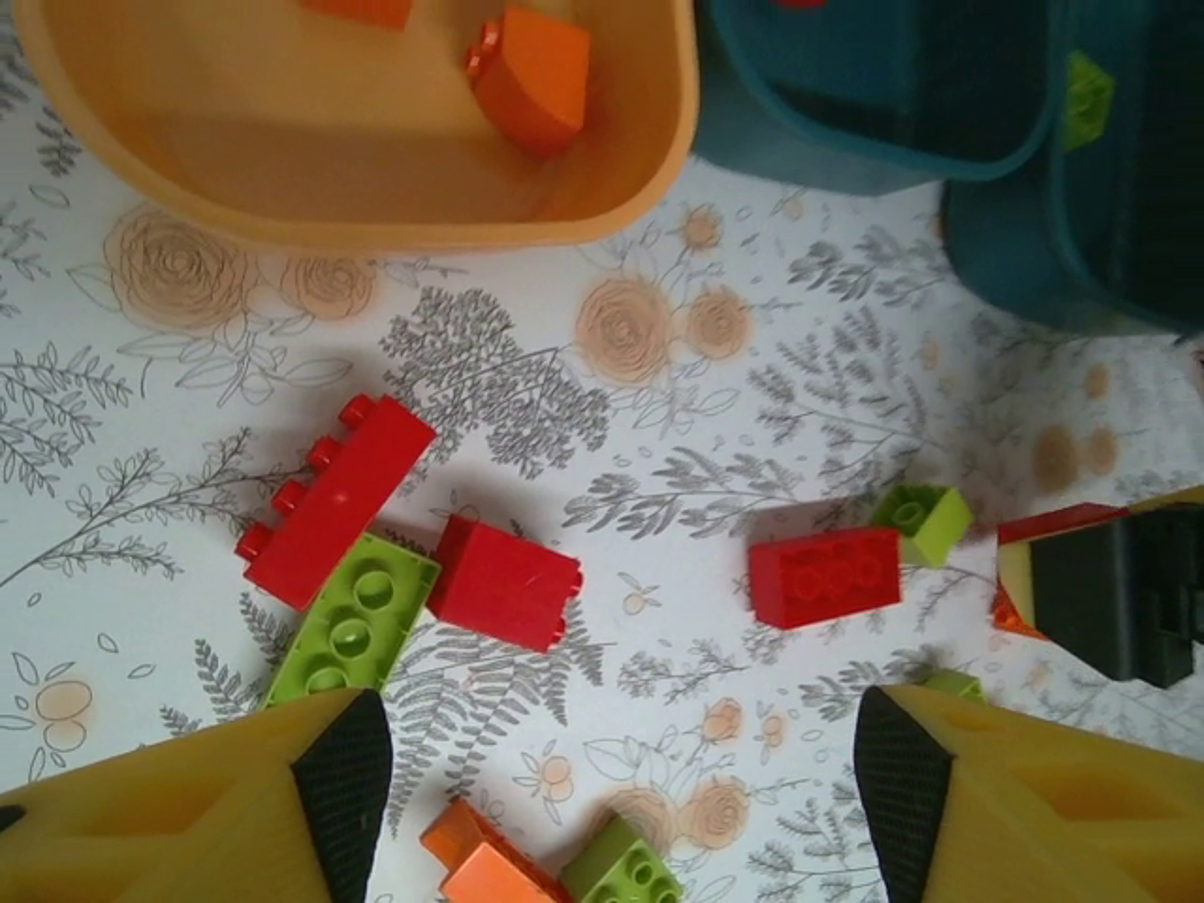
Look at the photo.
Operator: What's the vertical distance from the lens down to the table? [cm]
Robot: 25.0
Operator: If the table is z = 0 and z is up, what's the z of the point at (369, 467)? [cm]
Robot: 3.1
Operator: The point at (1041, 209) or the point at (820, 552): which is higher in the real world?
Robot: point at (1041, 209)
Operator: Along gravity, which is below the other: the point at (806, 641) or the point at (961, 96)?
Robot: point at (806, 641)
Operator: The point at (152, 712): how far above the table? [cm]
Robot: 0.0
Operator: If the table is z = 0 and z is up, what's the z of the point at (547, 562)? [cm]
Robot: 3.1
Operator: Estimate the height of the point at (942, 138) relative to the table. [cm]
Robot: 2.2
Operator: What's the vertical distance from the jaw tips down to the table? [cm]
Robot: 16.6
